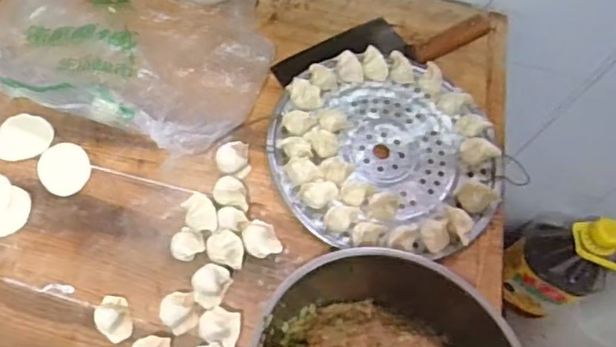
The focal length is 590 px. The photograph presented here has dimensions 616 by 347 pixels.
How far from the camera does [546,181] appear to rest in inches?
49.73

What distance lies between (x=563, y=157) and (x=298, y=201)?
70.4 cm

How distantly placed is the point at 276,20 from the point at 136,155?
0.28m

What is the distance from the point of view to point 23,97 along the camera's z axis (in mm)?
648

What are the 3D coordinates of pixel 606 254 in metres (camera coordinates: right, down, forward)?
(0.515, 0.142, 1.191)

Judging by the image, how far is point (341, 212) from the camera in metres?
0.66

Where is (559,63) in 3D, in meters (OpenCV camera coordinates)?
(0.376, -0.173, 1.003)

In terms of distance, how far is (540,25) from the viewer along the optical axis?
0.98 metres

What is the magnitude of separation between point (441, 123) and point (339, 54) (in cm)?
14.8

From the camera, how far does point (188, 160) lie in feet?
2.19

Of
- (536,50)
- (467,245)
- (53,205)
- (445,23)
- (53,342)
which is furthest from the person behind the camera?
(536,50)

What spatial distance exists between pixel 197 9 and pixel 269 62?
138 millimetres

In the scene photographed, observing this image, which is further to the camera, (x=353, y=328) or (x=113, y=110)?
(x=113, y=110)

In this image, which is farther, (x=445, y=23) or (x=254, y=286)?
(x=445, y=23)

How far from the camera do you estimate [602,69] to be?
3.190ft

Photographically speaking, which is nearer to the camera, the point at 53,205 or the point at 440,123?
the point at 53,205

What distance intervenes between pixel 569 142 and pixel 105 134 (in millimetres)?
847

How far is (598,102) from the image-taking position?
1054mm

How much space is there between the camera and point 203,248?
621mm

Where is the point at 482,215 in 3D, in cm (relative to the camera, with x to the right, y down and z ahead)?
(18.5, 4.5, 71.0)

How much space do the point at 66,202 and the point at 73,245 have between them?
0.168 feet

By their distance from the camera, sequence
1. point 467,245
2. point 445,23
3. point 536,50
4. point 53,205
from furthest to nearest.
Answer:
point 536,50, point 445,23, point 467,245, point 53,205

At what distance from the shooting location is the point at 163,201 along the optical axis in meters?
0.65
